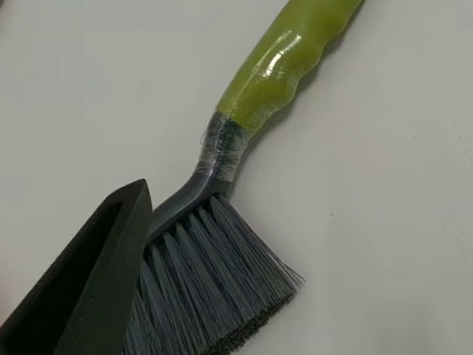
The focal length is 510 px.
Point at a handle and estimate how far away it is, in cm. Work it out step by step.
Pixel: (315, 14)
Edge pixels: (282, 8), (327, 42)
Size in the image = sqrt((327 - 282)^2 + (42 - 8)^2) = 56 px
Real size ≈ 2.7 cm
Depth = focal length * real size / size in the image = 510 * 2.7 / 56 = 24.6 cm
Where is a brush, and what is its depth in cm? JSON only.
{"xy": [217, 282], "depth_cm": 24.5}
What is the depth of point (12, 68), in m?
0.335
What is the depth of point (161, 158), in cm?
29.5
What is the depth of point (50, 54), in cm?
32.8
